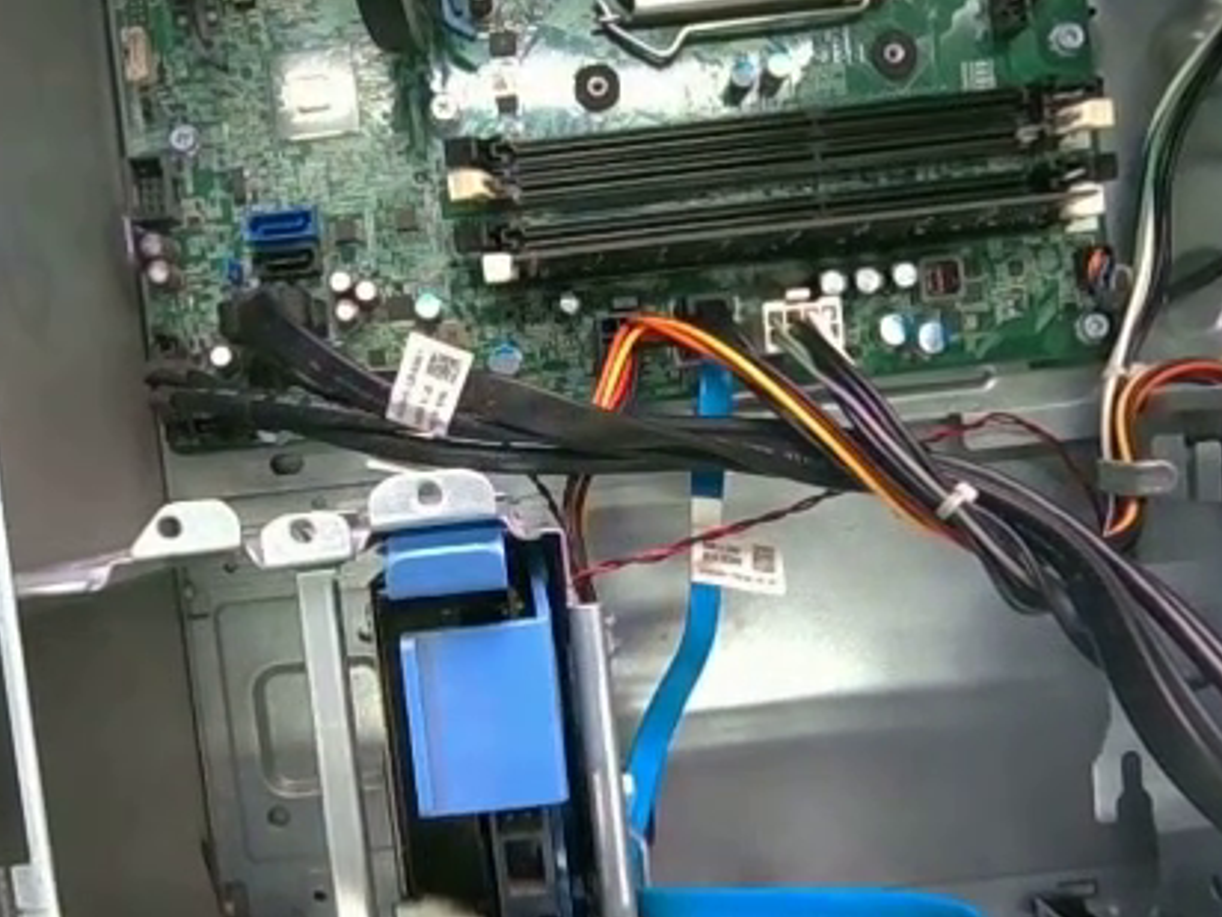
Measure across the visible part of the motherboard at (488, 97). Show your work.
True size ≈ 24.3 cm
Edges: (120, 97), (1104, 97)
Size in the image = 1104 - 120 = 984 px
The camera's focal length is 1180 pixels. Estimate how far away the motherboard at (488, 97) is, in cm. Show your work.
Depth = focal length × true size / size in the image = 1180 × 24.3 / 984 = 29.1 cm
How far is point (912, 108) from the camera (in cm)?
28.9
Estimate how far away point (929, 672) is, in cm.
32.1
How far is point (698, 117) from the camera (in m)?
0.296
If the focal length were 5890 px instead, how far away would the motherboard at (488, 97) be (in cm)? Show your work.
Depth = focal length × true size / size in the image = 5890 × 24.3 / 984 = 145.5 cm
